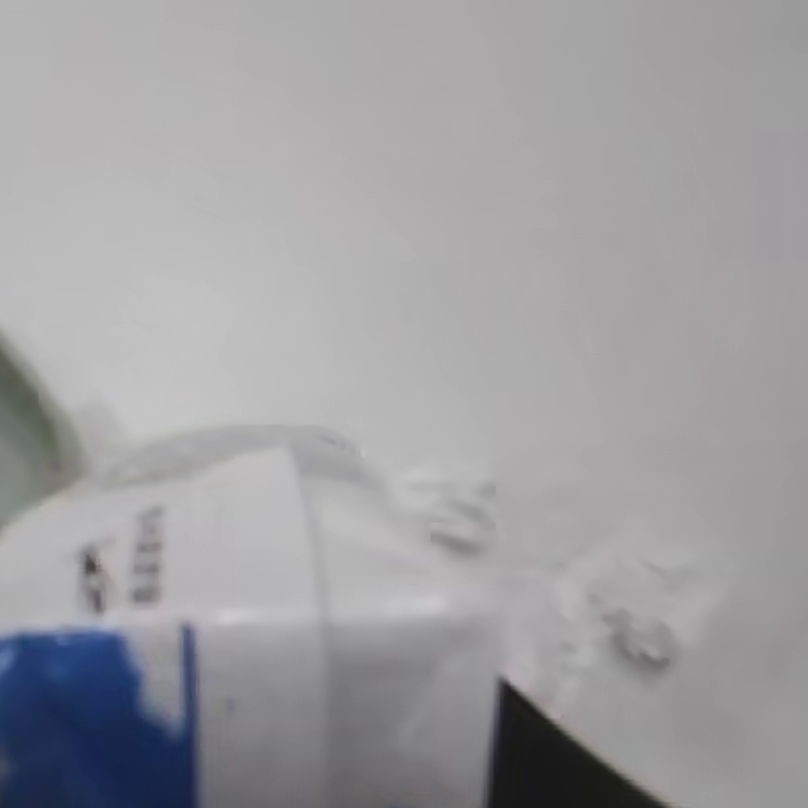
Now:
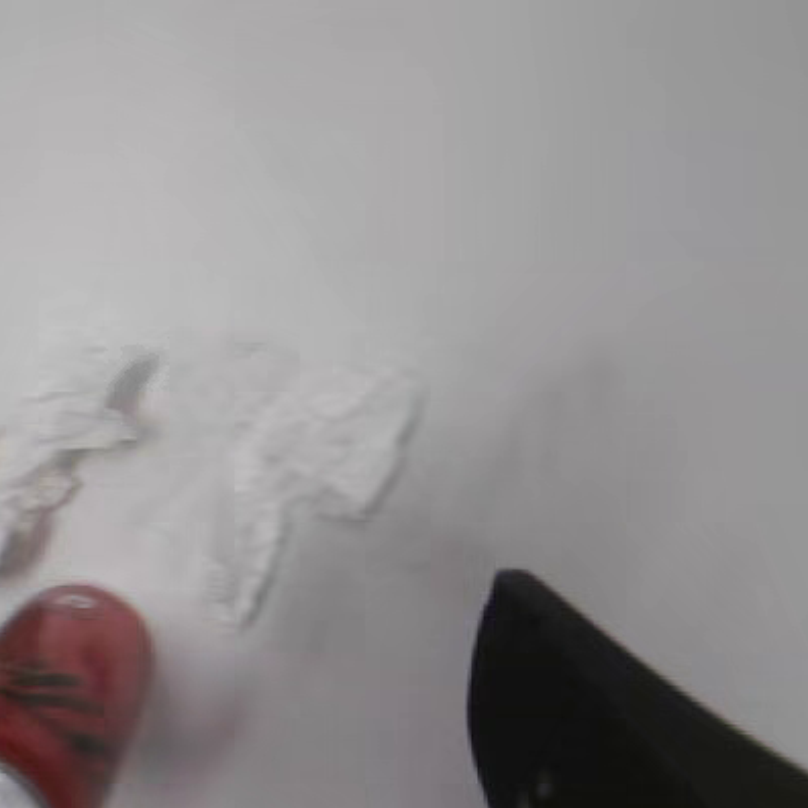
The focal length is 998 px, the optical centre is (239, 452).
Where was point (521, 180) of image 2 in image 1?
[779, 395]
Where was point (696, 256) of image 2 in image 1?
out of view
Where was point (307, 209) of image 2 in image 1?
[604, 372]
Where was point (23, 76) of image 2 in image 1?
[406, 223]
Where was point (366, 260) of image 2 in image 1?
[644, 423]
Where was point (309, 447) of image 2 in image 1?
[590, 549]
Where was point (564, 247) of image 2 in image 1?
[805, 455]
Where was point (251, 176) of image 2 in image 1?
[566, 337]
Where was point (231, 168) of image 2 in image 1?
[551, 327]
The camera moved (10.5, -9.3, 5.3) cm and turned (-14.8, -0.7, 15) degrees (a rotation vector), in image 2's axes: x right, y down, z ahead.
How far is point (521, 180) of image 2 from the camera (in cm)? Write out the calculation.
In image 1: (779, 395)
Lens distortion: small
Without the rotation = (779, 395) rotated by (14.8, 0.7, -15) degrees = (762, -27)
Parallax in x = 762 - 521 = 241 px
Pixels from centre = 762 - 239 = 523 px
Depth = (focal length * move right - pixels from centre * move ahead) / parallax = (998 * 10.5 - 523 * 5.3) / 241 = (10479 - 2771.9) / 241 = 7707.1 / 241 = 32.0 cm
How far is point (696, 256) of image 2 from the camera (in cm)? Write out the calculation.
In image 1: out of view, so can't triangulate
Estimated depth: about 32.9 cm
